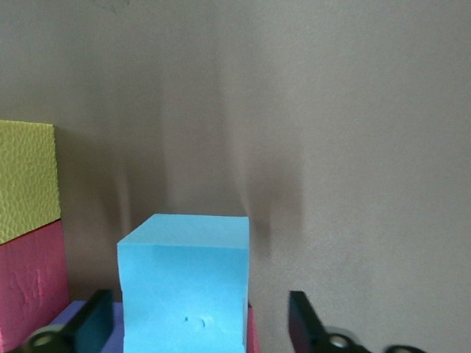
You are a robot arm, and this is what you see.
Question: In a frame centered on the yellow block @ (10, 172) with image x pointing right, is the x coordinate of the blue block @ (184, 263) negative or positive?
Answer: positive

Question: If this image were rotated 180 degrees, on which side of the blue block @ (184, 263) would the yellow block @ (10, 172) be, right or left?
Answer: right

